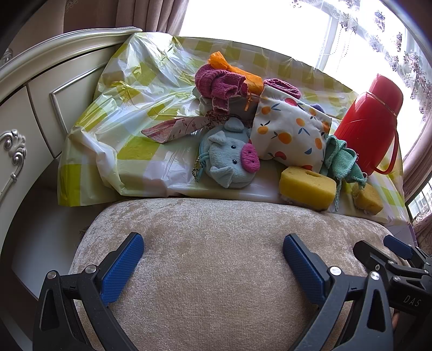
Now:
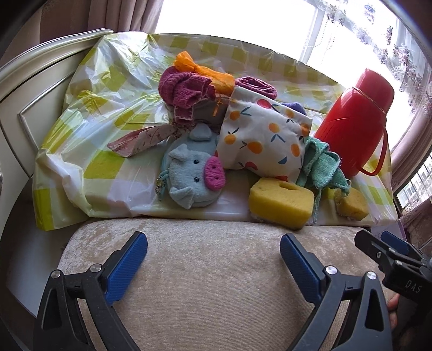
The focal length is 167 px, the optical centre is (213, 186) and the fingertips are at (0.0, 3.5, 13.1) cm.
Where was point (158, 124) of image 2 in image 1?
[191, 117]
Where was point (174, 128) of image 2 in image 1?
[209, 119]
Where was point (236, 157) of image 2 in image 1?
[267, 146]
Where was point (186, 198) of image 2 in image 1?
[226, 176]
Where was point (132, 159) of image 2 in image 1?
[167, 145]
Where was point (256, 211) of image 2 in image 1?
[286, 193]
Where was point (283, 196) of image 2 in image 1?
[310, 180]
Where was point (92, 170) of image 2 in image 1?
[126, 152]
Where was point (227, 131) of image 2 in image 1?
[259, 123]
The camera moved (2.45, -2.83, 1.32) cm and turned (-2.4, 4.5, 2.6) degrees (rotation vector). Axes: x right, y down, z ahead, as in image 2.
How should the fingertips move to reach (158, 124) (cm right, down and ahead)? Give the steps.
Match in image 1: (191, 117)
Lens distortion: too large to triangulate
Depth by eye: about 26.6 cm
Right of the camera: about -9.5 cm
Down from the camera: about -10.7 cm
Offset = (right, down, depth) - fingertips = (-9.5, -10.7, 26.6) - (0.0, 3.5, 13.1) = (-9.5, -14.2, 13.5) cm
Between the fingers? no
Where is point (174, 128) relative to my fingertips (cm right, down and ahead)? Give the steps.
Match in image 1: (209, 119)
Lens distortion: too large to triangulate
Depth by eye: about 22.3 cm
Right of the camera: about -5.5 cm
Down from the camera: about -8.3 cm
Offset = (right, down, depth) - fingertips = (-5.5, -8.3, 22.3) - (0.0, 3.5, 13.1) = (-5.5, -11.8, 9.2) cm
Between the fingers? no
